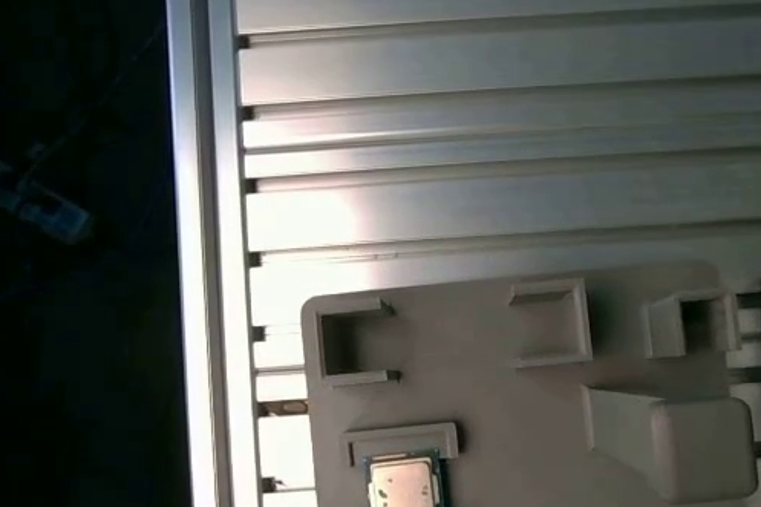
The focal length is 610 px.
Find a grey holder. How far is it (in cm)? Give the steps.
Location: (660, 437)
Opposite edges: (666, 501), (672, 400)
Span in pixels = √((672 − 666)² + (501 − 400)²) = 101 px
Physical span ≈ 2.9 cm
Depth = focal length × physical span ÷ span in pixels = 610 × 2.9 ÷ 101 = 17.5 cm
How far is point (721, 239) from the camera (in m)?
0.323
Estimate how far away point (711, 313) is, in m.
0.292
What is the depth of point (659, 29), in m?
0.328
